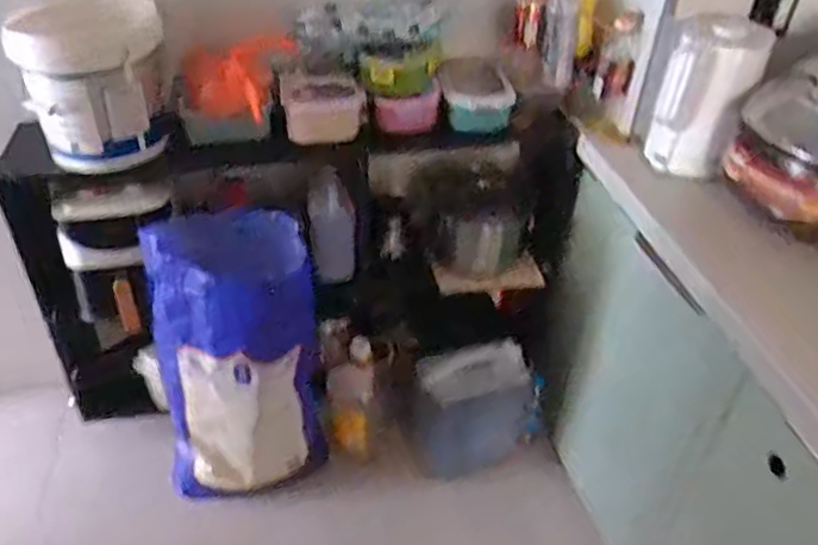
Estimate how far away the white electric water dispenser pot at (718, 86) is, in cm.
115.3
